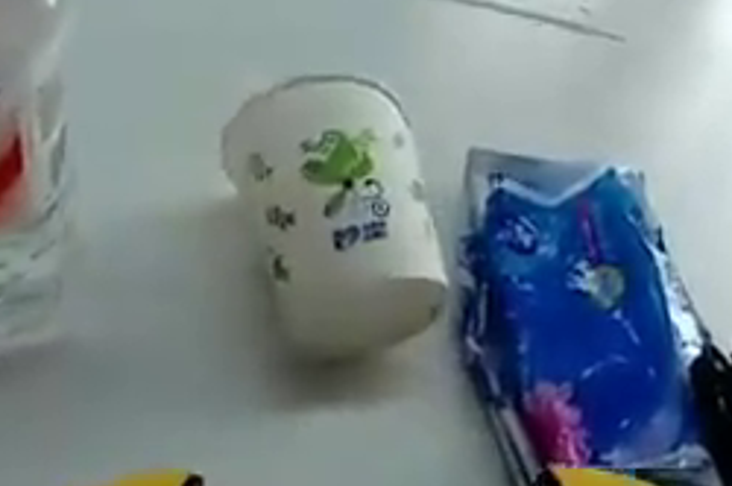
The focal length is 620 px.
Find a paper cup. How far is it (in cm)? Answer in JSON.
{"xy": [317, 150], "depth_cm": 19.7}
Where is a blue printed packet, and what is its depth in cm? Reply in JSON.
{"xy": [584, 335], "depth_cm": 22.5}
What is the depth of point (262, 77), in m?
0.316
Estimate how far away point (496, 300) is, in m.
0.235
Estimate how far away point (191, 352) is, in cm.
19.6
